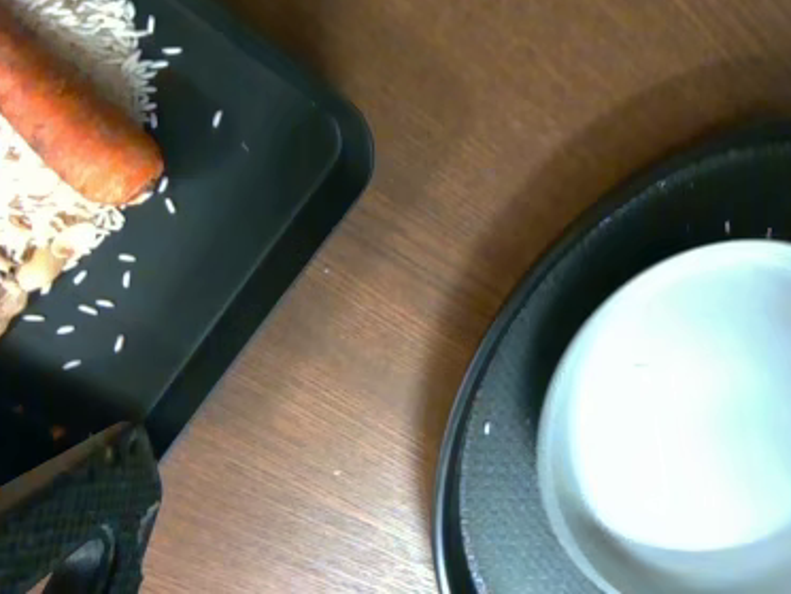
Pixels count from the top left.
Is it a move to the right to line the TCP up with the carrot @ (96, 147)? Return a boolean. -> false
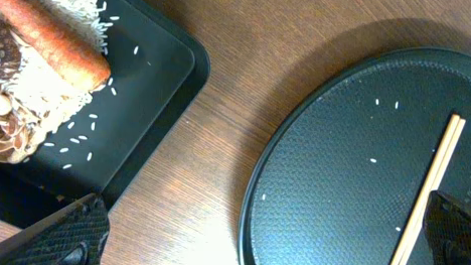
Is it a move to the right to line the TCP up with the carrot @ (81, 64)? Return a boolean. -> false
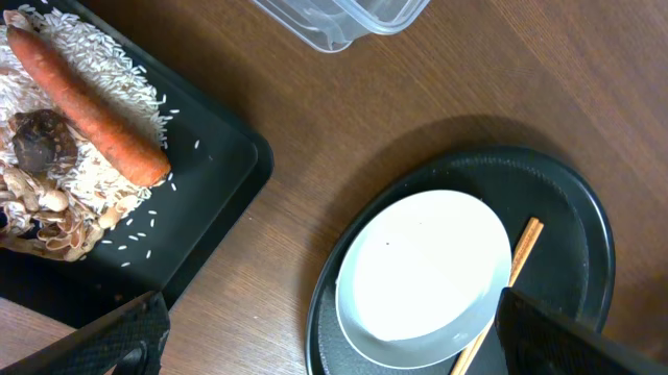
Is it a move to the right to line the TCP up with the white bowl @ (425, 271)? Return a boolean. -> true
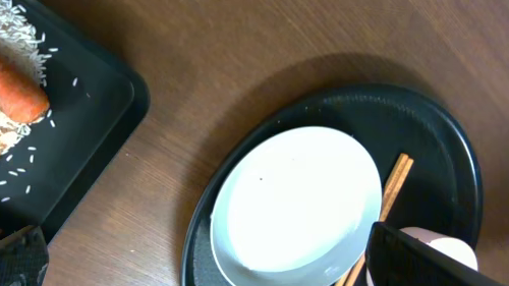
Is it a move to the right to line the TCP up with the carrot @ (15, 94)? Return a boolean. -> false
